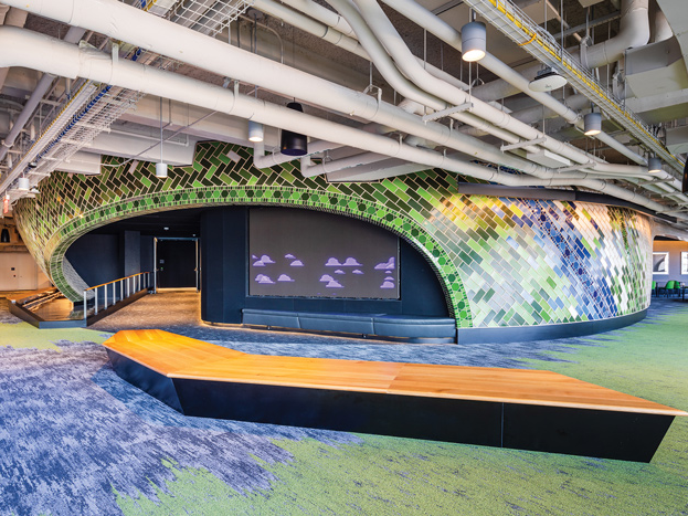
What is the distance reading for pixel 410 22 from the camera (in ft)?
13.6

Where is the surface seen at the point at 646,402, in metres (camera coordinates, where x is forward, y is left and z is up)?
(2.82, -1.99, -0.95)

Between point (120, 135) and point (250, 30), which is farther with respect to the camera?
point (120, 135)

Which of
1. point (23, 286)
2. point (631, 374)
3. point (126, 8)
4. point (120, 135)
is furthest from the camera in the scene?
point (23, 286)

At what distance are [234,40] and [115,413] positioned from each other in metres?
3.71

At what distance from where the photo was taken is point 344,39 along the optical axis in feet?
11.5

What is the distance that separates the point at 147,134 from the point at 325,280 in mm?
4138

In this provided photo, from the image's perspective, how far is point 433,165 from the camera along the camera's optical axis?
595 cm

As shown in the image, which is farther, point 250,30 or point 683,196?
point 683,196

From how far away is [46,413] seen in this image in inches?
160

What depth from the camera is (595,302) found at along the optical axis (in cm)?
894

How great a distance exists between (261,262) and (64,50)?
21.4ft

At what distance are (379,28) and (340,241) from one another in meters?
6.01

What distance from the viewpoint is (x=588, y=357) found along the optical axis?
6.47 meters

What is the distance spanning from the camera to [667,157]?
584cm

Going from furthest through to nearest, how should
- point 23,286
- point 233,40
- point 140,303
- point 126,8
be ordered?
1. point 23,286
2. point 140,303
3. point 233,40
4. point 126,8

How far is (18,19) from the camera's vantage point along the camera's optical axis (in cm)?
315

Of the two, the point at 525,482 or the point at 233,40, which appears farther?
the point at 233,40

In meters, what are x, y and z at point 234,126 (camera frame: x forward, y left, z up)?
(6.57, 1.65, 1.98)

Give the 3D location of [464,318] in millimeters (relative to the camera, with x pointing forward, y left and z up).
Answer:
(7699, -2151, -1082)

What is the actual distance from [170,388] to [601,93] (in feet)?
15.1

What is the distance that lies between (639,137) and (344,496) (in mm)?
4858

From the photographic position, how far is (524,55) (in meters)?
4.47
